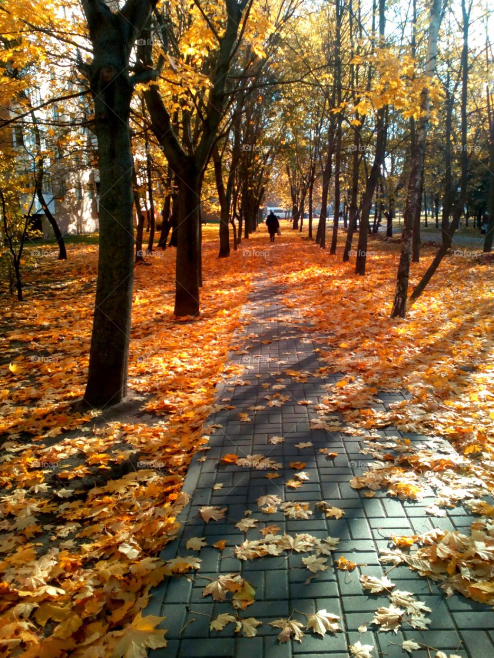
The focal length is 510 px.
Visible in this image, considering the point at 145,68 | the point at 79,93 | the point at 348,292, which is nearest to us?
the point at 79,93

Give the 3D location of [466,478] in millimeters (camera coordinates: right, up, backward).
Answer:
(1696, -1161, -3973)

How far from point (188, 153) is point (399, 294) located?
543 centimetres

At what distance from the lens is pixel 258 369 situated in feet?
23.0

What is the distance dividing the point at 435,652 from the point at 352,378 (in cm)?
406

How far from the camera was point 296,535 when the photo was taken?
134 inches

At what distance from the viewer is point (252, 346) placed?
8.18 metres

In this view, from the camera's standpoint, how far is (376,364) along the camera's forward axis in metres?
6.87

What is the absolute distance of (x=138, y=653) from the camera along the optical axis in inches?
98.4

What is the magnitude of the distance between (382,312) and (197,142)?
6.82 metres

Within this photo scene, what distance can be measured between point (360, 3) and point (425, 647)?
1730 cm

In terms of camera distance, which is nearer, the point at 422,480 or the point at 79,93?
the point at 422,480

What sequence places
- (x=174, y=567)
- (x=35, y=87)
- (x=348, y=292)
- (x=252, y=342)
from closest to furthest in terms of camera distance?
(x=174, y=567)
(x=252, y=342)
(x=35, y=87)
(x=348, y=292)

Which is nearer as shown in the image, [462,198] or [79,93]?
[79,93]

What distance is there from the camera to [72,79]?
11247 mm

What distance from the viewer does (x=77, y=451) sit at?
16.0ft

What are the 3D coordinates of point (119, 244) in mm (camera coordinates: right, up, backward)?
(-1403, 928, -5624)

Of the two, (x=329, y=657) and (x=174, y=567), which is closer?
(x=329, y=657)

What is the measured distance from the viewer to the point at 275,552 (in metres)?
3.22

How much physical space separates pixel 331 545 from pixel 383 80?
6.73 metres

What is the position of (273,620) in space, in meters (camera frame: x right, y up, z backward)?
(0.14, -1.53, -2.70)

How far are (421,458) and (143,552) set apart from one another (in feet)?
7.70

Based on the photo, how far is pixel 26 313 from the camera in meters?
12.1
